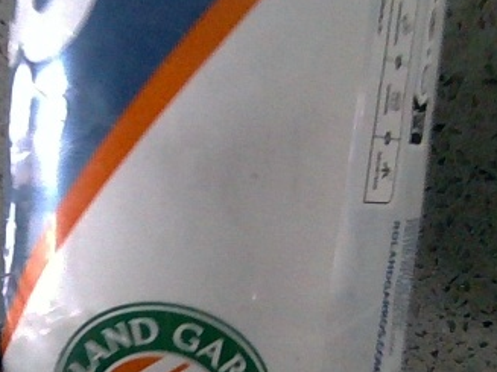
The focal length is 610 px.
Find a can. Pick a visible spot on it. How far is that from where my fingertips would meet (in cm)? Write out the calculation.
Where the fingertips would meet: pixel (236, 345), depth ≈ 10.0 cm
Can: pixel (219, 141), depth ≈ 7.6 cm
Ahead = object depth - fingertip depth = 7.6 - 10.0 = -2.4 cm
Right of the fingertips ≈ -0.4 cm
Down from the fingertips ≈ -3.1 cm
Total distance = √(ahead² + right² + down²) = √((-2.4)² + (-0.4)² + (-3.1)²) = 3.9 cm
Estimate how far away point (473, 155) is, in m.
0.13
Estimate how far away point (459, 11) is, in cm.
13.2
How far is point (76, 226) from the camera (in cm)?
8.0
